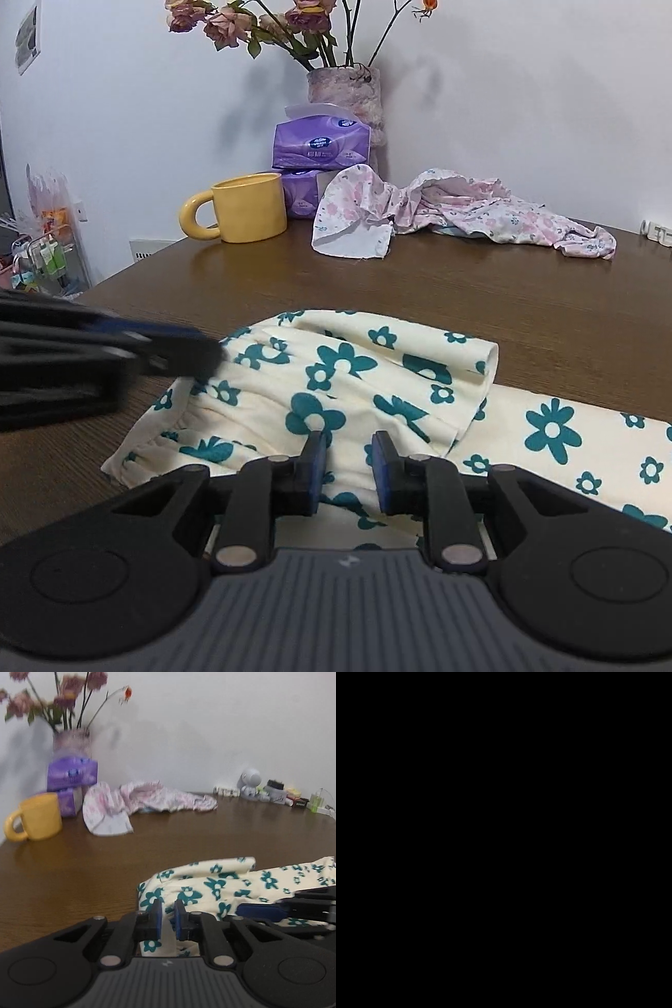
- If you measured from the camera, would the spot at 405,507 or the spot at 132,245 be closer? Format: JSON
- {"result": "spot at 405,507"}
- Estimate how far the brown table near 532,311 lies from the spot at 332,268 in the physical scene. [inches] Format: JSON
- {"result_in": 7.7}
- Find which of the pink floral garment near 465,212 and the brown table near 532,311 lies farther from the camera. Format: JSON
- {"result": "pink floral garment"}
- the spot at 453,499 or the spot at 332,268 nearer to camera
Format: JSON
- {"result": "spot at 453,499"}
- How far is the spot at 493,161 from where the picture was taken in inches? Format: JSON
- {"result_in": 23.3}
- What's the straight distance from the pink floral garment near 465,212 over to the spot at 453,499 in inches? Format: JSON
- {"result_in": 17.3}
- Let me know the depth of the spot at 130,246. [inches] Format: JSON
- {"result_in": 48.8}
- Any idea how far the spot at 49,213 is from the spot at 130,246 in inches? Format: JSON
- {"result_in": 26.3}
